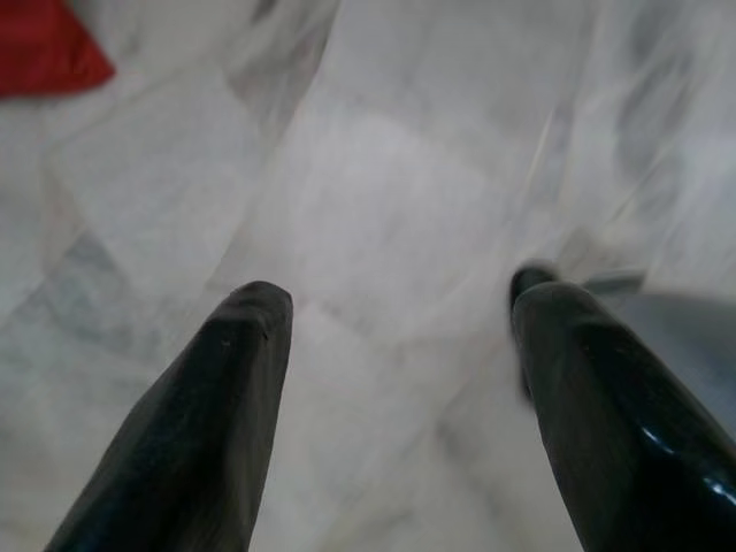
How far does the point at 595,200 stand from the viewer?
2.011ft

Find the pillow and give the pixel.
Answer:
(45,45)

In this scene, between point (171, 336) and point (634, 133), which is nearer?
point (634, 133)

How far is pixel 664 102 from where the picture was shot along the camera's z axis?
59.8 centimetres

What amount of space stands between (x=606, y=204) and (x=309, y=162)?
0.405m

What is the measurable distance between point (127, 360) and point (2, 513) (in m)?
0.422

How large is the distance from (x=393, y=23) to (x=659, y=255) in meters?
0.471

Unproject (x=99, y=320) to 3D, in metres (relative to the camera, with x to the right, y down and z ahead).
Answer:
(-0.427, 0.065, 0.721)

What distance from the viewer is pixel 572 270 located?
24.50 inches

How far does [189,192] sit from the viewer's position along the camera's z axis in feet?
2.221

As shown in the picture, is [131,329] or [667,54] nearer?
[667,54]

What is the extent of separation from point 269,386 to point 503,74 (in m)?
0.637

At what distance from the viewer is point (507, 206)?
2.048 feet

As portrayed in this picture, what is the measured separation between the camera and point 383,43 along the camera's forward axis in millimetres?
627

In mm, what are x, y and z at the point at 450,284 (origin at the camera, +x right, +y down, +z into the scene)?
(107, 9, 641)

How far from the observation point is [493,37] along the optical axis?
2.001 ft

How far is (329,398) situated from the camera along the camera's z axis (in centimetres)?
68.0

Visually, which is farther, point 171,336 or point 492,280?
point 171,336
